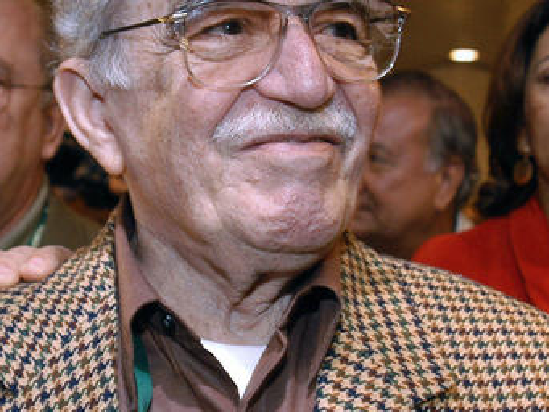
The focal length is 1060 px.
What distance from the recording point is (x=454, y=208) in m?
3.56

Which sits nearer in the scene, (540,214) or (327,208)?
(327,208)

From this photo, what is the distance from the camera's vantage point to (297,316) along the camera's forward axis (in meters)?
1.49

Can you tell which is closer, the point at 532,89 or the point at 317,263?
the point at 317,263

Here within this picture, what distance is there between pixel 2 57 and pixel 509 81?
3.82 feet

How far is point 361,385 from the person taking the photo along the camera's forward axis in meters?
1.38

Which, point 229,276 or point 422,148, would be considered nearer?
point 229,276

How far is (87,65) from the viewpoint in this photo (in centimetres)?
159

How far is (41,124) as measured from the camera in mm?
2227

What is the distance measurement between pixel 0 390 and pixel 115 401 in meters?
0.15

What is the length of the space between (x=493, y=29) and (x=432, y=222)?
5.65 meters

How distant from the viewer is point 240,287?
1465mm

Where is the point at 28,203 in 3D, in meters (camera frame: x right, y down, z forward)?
(-0.52, -0.01, 2.23)

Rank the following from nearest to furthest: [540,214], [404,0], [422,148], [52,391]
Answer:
[52,391] < [540,214] < [422,148] < [404,0]

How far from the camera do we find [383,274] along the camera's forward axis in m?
1.58

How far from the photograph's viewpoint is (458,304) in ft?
4.95

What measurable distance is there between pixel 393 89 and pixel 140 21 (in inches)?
81.7

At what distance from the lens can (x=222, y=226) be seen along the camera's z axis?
54.2 inches

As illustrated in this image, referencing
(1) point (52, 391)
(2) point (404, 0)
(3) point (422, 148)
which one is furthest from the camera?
(2) point (404, 0)

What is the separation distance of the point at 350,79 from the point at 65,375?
55 cm

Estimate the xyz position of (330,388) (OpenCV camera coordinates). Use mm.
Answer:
(74, 240, 1382)

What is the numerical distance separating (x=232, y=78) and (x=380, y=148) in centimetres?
196

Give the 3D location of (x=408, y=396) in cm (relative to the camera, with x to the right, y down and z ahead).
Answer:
(17, 25, 137)
